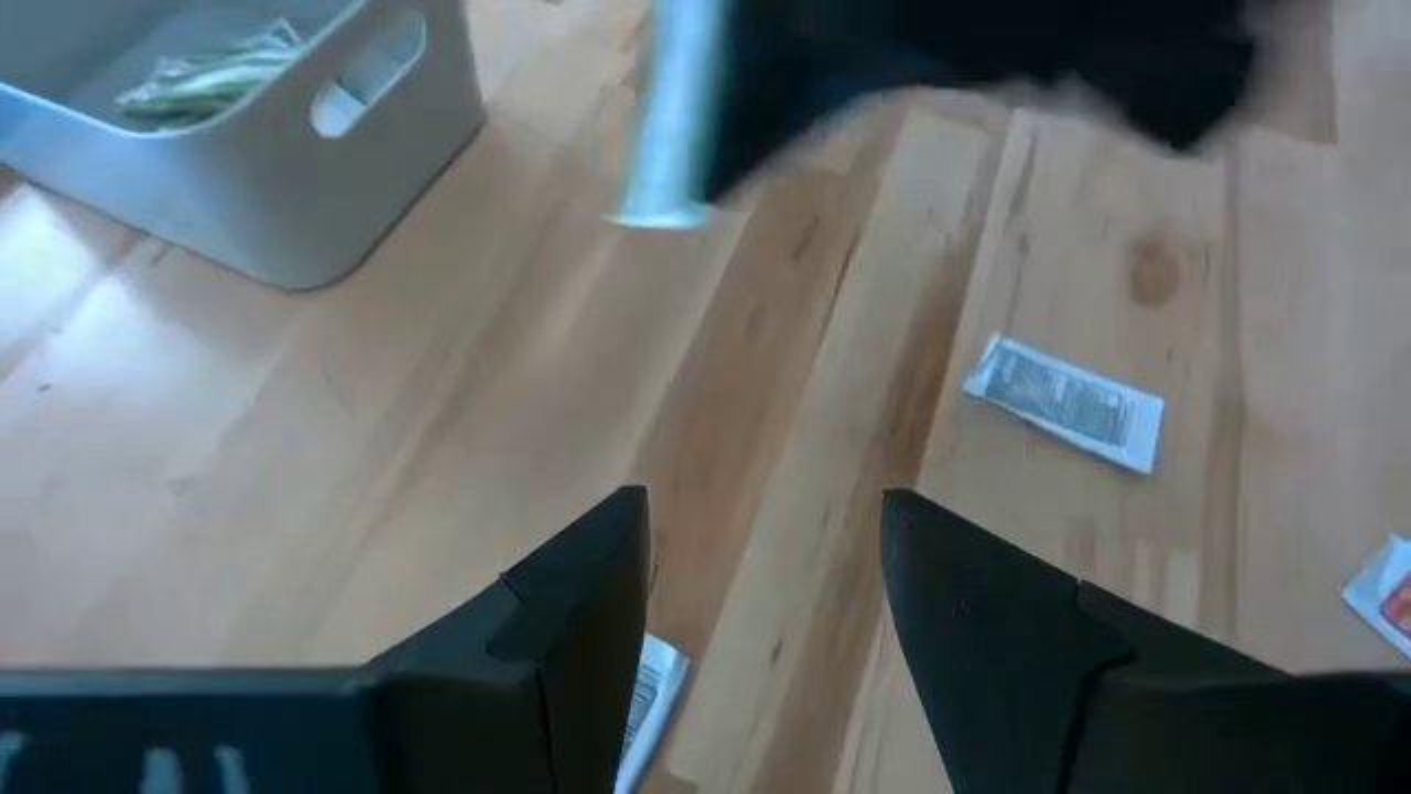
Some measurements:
**After releasing the white packet at <1094, 411>, which way in the camera image should the wrist move to get to the barcode packet at <664, 664>, left or right?**
left

**Which arrow key, right or left, moves a cursor on this image from the barcode packet at <664, 664> toward the white packet at <1094, 411>?**
right

**Suppose the wrist-camera picture is spun 180 degrees. Of the barcode packet at <664, 664> or the white packet at <1094, 411>, which ends up closer to the image's bottom?**
the white packet

